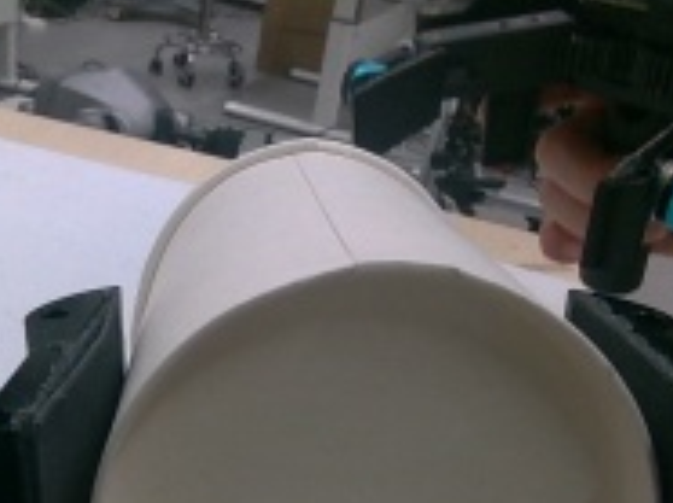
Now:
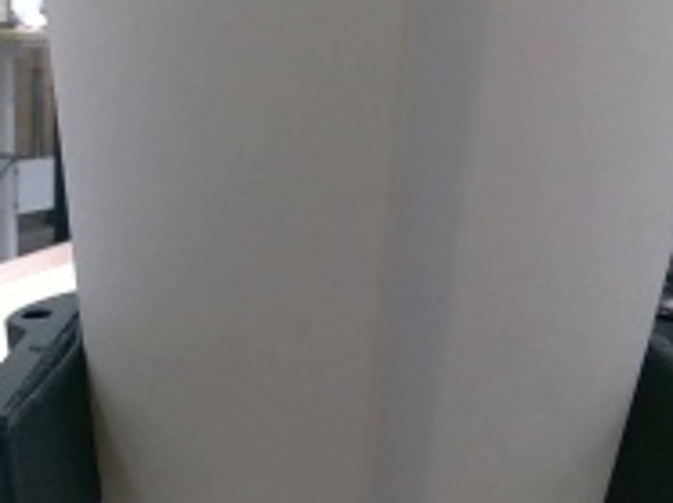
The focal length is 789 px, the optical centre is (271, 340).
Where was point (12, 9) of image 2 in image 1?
out of view
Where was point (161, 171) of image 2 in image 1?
out of view
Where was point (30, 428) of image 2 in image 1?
on the gripper
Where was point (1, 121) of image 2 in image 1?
out of view
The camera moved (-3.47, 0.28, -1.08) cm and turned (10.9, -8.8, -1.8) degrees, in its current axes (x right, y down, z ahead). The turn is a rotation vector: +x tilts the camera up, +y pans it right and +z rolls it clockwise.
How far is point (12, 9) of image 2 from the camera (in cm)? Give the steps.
Same point in image 1: out of view, so can't triangulate
Estimated depth ≈ 214.9 cm
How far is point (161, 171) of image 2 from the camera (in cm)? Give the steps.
Same point in image 1: out of view, so can't triangulate
Estimated depth ≈ 6.5 cm
